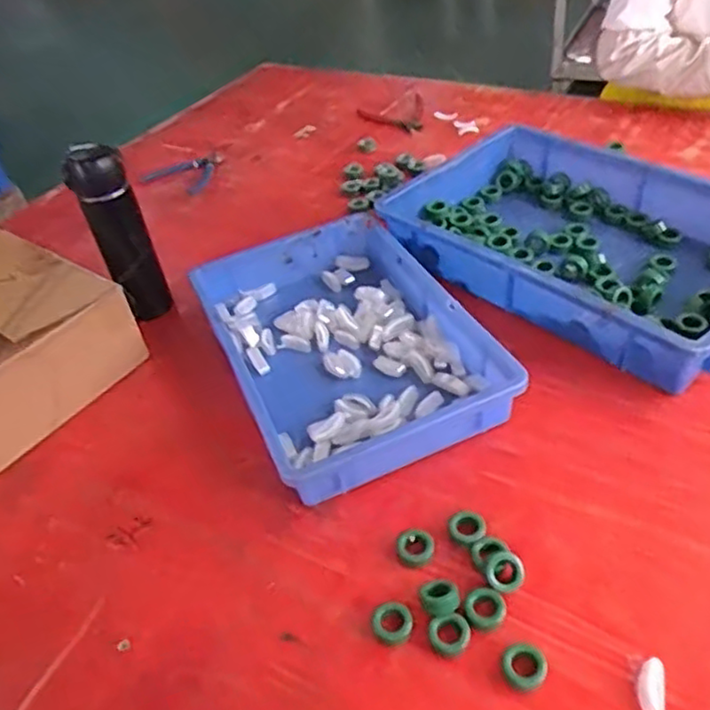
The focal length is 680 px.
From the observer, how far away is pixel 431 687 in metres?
0.488

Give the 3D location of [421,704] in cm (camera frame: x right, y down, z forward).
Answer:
(4.7, 24.7, 48.1)

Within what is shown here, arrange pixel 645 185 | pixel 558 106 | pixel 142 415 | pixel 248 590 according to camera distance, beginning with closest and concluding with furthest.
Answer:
pixel 248 590, pixel 142 415, pixel 645 185, pixel 558 106

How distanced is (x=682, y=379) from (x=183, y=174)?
32.30 inches

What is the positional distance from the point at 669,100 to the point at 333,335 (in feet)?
2.459

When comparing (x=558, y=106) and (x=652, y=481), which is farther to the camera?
(x=558, y=106)

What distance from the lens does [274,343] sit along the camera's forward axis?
2.541 ft

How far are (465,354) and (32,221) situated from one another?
0.762 metres

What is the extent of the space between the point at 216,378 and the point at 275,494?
19.9 centimetres

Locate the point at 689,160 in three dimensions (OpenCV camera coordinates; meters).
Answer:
(0.488, -0.285, 0.996)

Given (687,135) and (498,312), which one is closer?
(498,312)

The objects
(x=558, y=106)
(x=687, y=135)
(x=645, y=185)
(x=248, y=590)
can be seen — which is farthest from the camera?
(x=558, y=106)

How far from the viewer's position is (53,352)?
0.714 m

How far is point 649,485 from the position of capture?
600 mm

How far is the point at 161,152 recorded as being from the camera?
116.3cm

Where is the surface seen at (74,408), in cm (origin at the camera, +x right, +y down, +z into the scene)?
(-30.1, 5.8, 73.2)

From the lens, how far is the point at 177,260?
1.105 meters

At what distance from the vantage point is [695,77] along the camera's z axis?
1.048 meters

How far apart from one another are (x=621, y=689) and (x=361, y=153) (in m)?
0.877

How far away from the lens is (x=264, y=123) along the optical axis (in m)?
1.272

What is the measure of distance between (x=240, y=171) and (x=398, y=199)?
374 mm

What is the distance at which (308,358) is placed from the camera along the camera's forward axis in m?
0.753
